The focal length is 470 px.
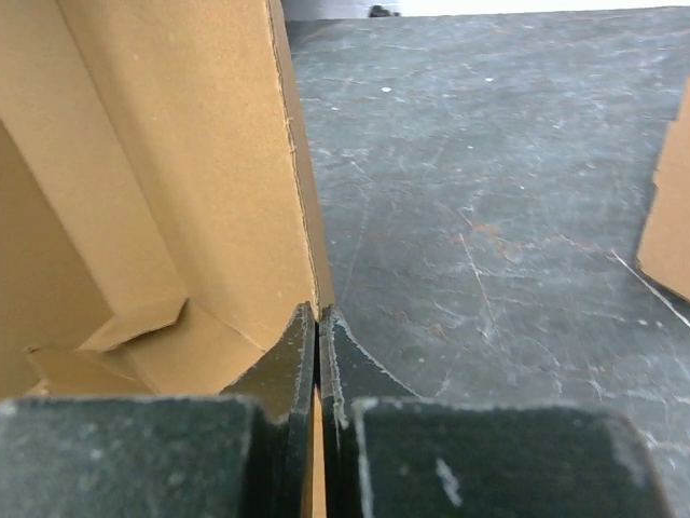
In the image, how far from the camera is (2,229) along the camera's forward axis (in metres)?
0.231

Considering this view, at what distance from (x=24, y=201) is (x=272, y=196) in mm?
153

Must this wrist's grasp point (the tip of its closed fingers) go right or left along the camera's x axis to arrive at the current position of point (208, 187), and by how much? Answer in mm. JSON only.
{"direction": "left", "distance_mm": 54}

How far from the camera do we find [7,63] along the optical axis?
0.697ft

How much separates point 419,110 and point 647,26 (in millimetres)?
204

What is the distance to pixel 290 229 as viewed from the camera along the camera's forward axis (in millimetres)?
184

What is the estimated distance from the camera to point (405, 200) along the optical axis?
0.355m

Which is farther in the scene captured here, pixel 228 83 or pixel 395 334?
pixel 395 334

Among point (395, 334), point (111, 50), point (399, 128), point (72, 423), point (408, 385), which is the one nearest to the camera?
point (72, 423)

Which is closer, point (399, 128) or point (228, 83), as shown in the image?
point (228, 83)

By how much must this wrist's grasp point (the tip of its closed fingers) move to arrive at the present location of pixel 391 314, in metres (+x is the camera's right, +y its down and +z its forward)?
(0.038, 0.017, 0.143)

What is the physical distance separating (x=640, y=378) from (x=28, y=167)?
0.326 m

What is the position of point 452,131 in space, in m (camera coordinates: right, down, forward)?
(0.089, -0.107, 0.394)

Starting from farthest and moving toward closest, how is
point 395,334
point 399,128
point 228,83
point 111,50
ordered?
point 399,128 → point 395,334 → point 111,50 → point 228,83

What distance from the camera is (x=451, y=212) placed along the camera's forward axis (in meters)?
0.335

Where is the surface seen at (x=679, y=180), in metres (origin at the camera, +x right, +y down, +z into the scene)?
(0.183, -0.043, 0.262)

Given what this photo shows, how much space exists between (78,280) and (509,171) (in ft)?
0.978

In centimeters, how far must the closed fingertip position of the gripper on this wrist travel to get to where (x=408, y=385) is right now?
12.9

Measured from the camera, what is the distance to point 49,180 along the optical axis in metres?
0.243

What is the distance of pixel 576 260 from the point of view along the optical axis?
0.921ft

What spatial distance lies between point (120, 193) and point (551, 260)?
0.256 m

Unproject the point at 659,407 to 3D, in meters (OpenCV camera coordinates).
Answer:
(0.144, 0.068, 0.218)

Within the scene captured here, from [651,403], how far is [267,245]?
19.1 centimetres

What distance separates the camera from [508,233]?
30.8cm

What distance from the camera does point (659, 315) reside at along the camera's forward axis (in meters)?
0.246

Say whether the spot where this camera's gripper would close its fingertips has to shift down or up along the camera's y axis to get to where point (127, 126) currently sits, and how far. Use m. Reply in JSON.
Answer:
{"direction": "up", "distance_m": 0.084}

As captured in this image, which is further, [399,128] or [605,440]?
[399,128]
